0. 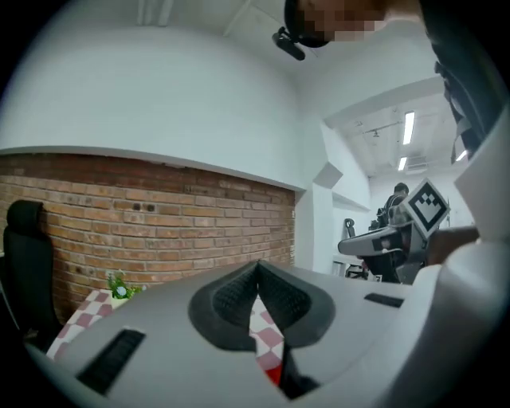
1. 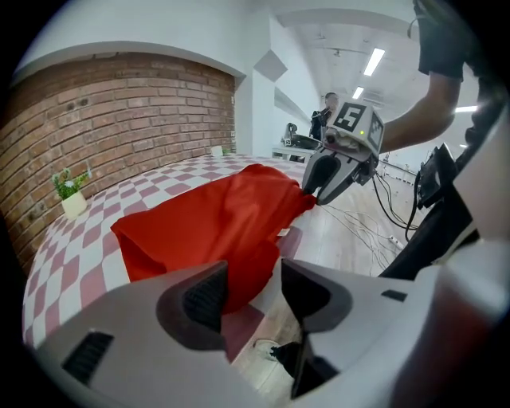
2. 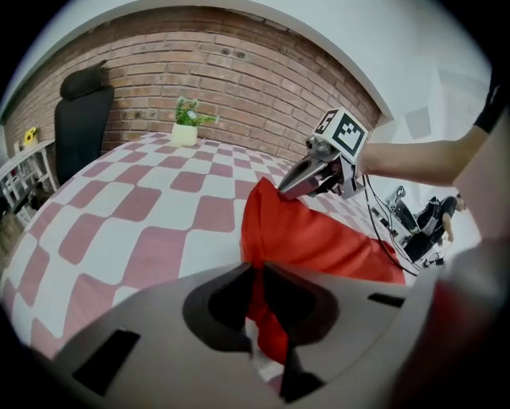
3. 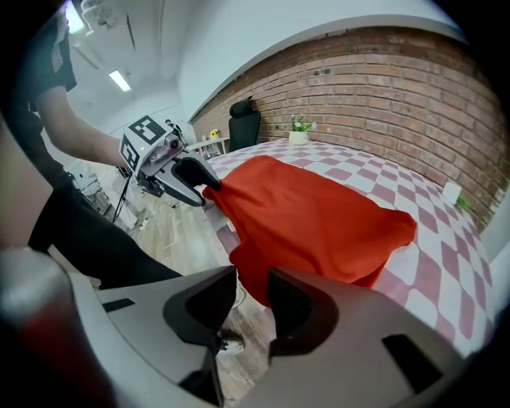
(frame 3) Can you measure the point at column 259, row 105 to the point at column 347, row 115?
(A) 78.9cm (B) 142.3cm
(A)

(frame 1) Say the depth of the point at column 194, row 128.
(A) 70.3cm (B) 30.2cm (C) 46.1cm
(A)

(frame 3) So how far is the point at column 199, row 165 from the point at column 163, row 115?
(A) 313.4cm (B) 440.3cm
(B)

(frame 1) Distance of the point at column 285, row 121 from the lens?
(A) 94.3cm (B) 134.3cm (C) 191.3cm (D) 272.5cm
(C)

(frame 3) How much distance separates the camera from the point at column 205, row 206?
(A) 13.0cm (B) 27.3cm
(B)

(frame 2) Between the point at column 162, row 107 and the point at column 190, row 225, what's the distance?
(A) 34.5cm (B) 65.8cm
(B)

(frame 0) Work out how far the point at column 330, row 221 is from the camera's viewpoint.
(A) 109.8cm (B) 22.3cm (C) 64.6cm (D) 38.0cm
(A)

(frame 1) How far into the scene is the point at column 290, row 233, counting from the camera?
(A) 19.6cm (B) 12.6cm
(A)

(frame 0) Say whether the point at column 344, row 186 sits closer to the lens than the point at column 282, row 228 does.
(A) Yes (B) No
(B)

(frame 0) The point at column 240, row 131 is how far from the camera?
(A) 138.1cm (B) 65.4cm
(B)

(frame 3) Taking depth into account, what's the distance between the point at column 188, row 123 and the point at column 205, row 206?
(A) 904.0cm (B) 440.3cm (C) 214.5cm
(B)

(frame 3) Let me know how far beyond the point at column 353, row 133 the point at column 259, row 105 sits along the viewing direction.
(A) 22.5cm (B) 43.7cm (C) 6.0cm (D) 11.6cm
(B)

